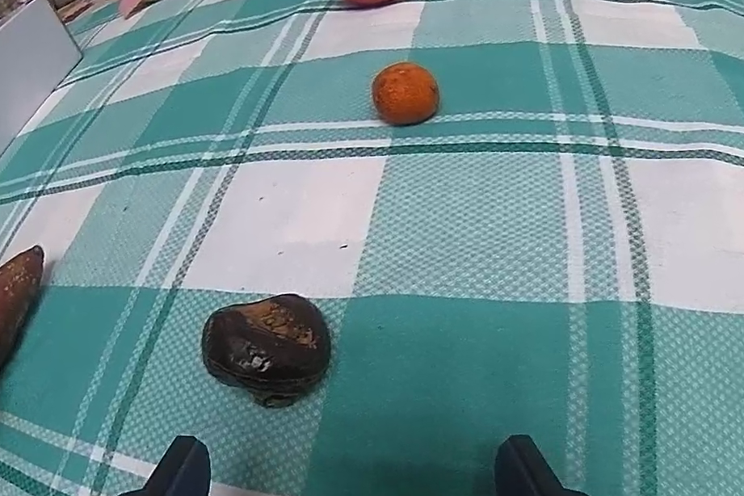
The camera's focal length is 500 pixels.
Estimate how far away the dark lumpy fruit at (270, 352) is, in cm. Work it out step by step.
Physical span ≈ 4.0 cm
Opposite edges: (205, 366), (331, 340)
Span in the image = sqrt((331 - 205)^2 + (366 - 340)^2) = 129 px
Depth = focal length * physical span / span in the image = 500 * 4.0 / 129 = 15.5 cm
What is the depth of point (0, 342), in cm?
19.7
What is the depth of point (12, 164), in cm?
35.0
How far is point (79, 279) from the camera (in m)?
0.22
